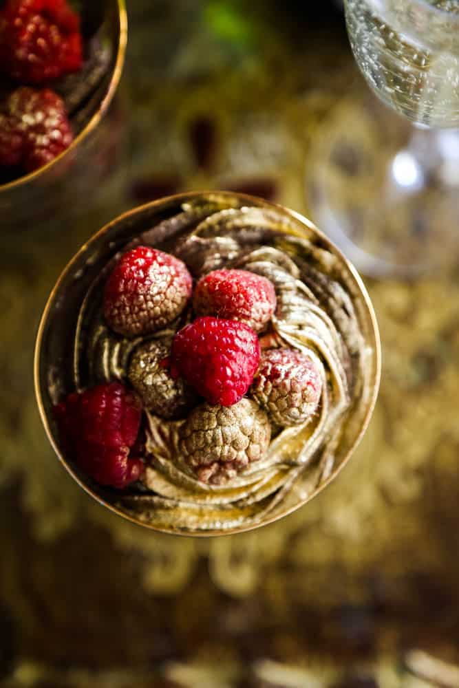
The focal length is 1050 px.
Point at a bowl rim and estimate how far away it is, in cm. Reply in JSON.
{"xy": [364, 418], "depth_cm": 24.5}
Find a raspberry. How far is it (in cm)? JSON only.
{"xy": [102, 432], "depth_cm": 23.2}
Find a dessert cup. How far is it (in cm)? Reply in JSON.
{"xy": [299, 324], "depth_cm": 24.0}
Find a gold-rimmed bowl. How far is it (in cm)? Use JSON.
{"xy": [70, 321], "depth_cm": 24.8}
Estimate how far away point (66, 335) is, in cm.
24.8
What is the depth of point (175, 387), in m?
0.233
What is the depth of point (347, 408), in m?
0.246
